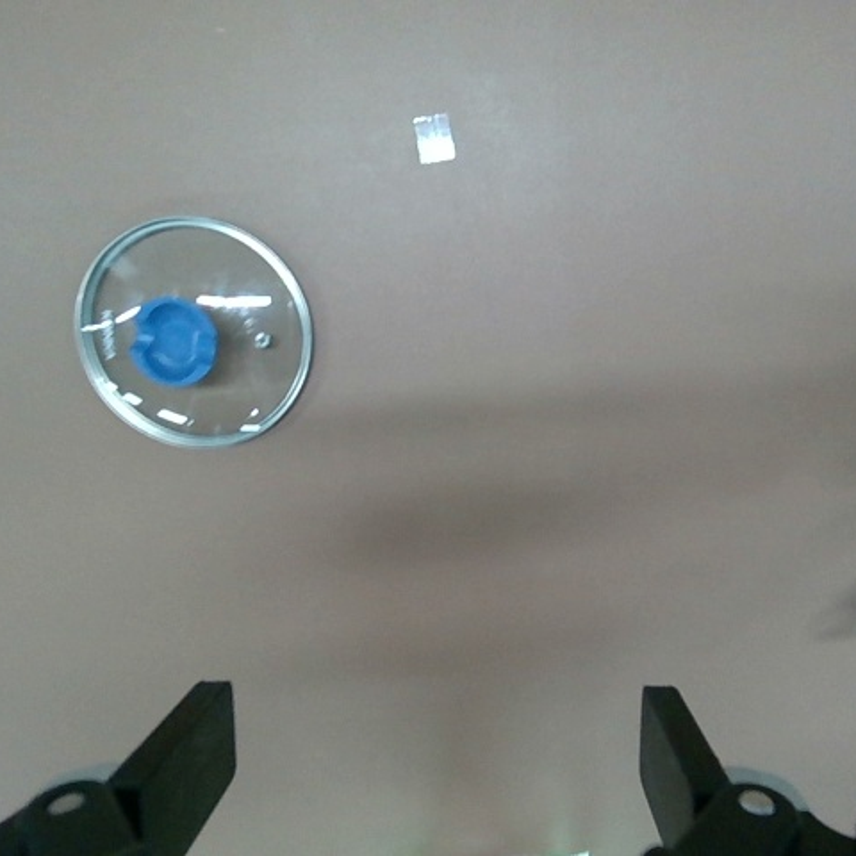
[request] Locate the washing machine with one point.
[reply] No washing machine visible.
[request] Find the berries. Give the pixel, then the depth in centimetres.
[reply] No berries in view.
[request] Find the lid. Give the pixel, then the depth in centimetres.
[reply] [195, 355], 48.7 cm
